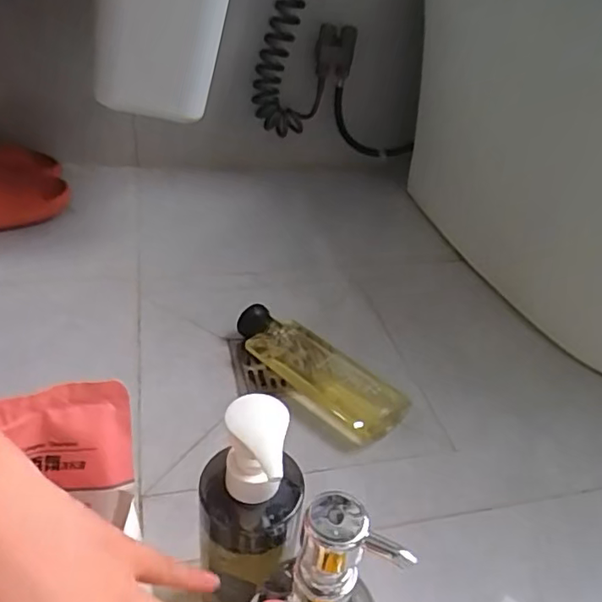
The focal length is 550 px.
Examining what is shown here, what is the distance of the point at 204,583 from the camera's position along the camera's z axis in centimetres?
26.7

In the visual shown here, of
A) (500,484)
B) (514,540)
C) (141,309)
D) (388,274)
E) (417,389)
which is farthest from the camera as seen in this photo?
(388,274)

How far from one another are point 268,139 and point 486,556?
732 millimetres

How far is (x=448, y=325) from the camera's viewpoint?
71.1 cm

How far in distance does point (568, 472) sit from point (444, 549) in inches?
6.76

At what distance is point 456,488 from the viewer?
0.509 m

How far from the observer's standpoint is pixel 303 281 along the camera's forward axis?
75.0cm

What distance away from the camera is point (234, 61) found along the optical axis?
0.841 m

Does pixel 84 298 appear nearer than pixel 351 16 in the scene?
Yes

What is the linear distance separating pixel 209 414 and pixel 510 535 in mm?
308

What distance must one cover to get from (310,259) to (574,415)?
387 mm

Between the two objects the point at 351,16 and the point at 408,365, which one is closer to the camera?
the point at 408,365

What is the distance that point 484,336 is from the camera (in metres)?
0.704

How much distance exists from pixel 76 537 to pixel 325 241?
0.637 metres

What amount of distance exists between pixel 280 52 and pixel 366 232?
309mm

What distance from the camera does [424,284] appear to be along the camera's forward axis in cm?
77.0

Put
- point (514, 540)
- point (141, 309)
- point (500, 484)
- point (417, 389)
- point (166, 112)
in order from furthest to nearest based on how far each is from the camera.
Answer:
point (166, 112)
point (141, 309)
point (417, 389)
point (500, 484)
point (514, 540)

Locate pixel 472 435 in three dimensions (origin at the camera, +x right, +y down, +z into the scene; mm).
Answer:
(178, 140, 569)

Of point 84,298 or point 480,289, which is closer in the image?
point 84,298

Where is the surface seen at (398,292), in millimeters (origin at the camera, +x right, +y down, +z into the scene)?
(131, -11, 735)

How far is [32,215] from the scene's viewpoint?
79.0 centimetres

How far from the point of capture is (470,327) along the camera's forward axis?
28.13 inches

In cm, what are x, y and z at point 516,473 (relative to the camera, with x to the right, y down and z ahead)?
(20.7, 16.7, 52.9)
